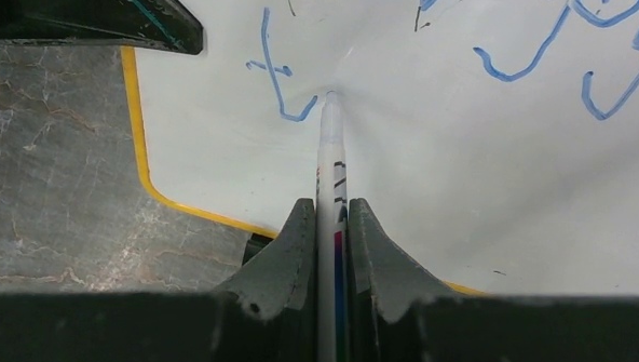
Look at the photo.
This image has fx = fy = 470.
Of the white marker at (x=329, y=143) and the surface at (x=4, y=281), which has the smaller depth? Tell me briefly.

Going with the white marker at (x=329, y=143).

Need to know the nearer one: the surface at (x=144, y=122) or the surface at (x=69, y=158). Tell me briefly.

Closer: the surface at (x=144, y=122)

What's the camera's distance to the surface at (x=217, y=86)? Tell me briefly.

About 7.7 inches from the camera.

